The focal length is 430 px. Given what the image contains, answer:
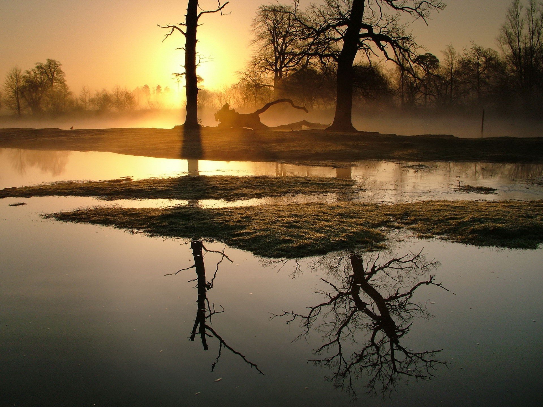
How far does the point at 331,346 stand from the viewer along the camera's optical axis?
9.91ft

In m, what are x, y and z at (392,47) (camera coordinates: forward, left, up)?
(21.97, -6.14, 7.87)

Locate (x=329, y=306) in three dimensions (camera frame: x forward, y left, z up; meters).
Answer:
(3.57, -0.48, -0.85)

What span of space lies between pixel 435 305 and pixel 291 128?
24881mm

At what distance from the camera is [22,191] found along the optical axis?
882 cm

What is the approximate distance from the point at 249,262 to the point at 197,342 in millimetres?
1604

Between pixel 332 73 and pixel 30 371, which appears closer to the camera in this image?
pixel 30 371

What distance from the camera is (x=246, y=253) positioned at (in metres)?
4.91

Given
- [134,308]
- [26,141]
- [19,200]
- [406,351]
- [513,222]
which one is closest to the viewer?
[406,351]

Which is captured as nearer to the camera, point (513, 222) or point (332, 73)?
point (513, 222)

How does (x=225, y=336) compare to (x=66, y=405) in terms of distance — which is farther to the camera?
(x=225, y=336)

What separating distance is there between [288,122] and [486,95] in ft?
68.4

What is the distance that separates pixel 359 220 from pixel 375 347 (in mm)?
3200

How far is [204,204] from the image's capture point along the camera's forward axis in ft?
24.4

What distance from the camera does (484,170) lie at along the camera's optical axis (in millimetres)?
11422

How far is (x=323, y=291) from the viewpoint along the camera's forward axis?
3842 mm

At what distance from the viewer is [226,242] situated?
5301 millimetres

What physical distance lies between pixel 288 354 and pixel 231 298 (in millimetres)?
959

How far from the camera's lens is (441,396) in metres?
2.48

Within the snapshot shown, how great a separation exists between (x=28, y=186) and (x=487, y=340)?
9.54 metres

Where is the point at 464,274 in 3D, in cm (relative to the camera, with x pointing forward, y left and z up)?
(421, -187, -69)

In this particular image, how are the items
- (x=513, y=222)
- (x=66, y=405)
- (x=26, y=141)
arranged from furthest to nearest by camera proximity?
1. (x=26, y=141)
2. (x=513, y=222)
3. (x=66, y=405)

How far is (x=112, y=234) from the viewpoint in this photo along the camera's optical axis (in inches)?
226
